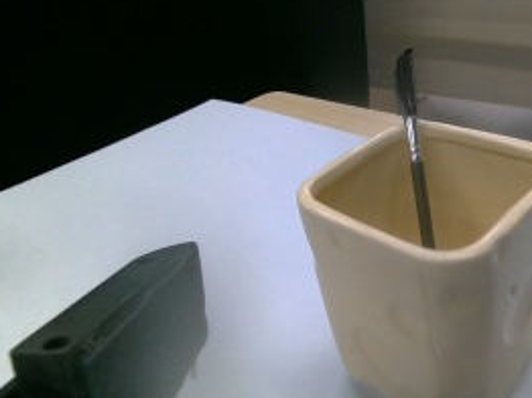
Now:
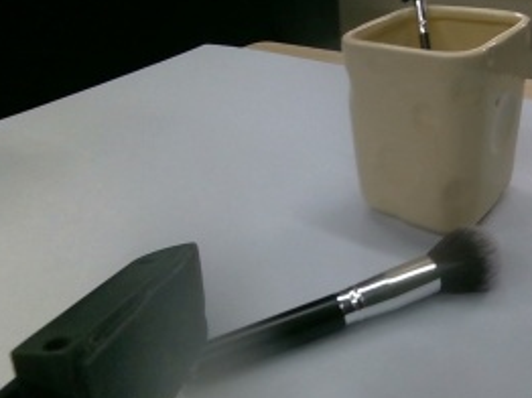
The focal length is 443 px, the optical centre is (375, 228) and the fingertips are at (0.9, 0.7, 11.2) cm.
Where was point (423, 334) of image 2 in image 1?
out of view
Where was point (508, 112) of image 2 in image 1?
[531, 289]
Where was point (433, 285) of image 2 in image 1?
out of view
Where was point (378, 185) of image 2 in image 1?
[358, 362]
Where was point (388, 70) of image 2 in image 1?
[354, 253]
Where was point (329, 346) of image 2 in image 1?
out of view
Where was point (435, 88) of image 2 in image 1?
[417, 291]
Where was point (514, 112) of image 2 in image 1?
out of view
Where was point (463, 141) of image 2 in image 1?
[462, 350]
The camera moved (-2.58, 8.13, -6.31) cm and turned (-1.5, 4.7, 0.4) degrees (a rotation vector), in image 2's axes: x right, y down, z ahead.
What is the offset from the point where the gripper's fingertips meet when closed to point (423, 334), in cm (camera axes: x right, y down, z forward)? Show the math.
In image 1: out of view, so can't triangulate
Estimated depth ≈ 21.0 cm
Right of the camera = (x - centre x) · depth / focal length = (423 - 375) · 21.0 / 443 = 2.3 cm
Down from the camera = (y - centre y) · depth / focal length = (334 - 228) · 21.0 / 443 = 5.0 cm
Offset = (right, down, depth) - fingertips = (2.3, 5.0, 21.0) - (0.9, 0.7, 11.2) = (1.4, 4.3, 9.8) cm
Between the fingers? no
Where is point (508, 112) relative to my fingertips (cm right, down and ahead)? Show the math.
In image 1: (531, 289)
Lens distortion: small
Corrected for the turn = (531, 289) rotated by (1.5, -4.7, -0.4) degrees = (491, 275)
Parallax in y = 275 - 112 = 163 px
Pixels from centre = 275 - 228 = 47 px
Depth = (focal length · move down - pixels from centre · move ahead) / parallax = (443 · 8.13 - 47 · (-6.31)) / 163 = (3601.59 - (-296.57)) / 163 = 3898.16 / 163 = 23.9 cm
Right of the camera = (x - centre x) · depth / focal length = (508 - 375) · 23.9 / 443 = 7.2 cm
Down from the camera = (y - centre y) · depth / focal length = (112 - 228) · 23.9 / 443 = -6.3 cm
Offset = (right, down, depth) - fingertips = (7.2, -6.3, 23.9) - (0.9, 0.7, 11.2) = (6.3, -7.0, 12.7) cm
Between the fingers? no
